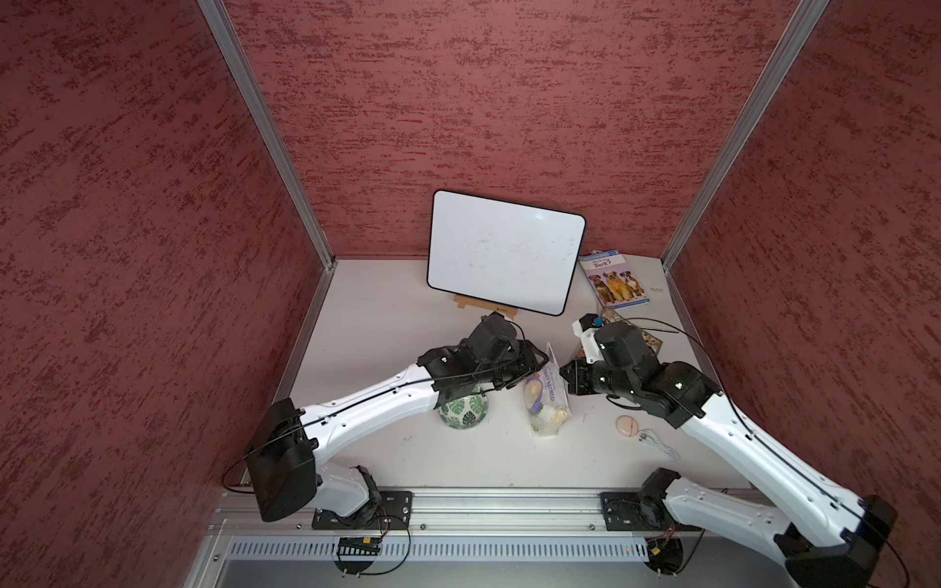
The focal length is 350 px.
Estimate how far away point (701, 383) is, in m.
0.498
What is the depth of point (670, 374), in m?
0.509
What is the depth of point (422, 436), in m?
0.853
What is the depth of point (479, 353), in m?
0.569
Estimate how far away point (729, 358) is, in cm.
96.9
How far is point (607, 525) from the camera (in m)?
0.734
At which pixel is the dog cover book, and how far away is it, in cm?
(616, 286), 113.1 cm
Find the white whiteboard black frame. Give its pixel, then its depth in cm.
(519, 258), 97.5 cm
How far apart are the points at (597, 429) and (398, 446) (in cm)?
48.3
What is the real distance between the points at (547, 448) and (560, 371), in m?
0.233
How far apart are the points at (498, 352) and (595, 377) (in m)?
0.183
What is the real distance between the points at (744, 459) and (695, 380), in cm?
10.5
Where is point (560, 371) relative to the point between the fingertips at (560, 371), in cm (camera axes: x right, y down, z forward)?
-0.2, -0.1, -0.7
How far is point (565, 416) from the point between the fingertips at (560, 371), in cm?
11.6
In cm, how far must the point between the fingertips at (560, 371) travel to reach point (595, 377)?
12.5
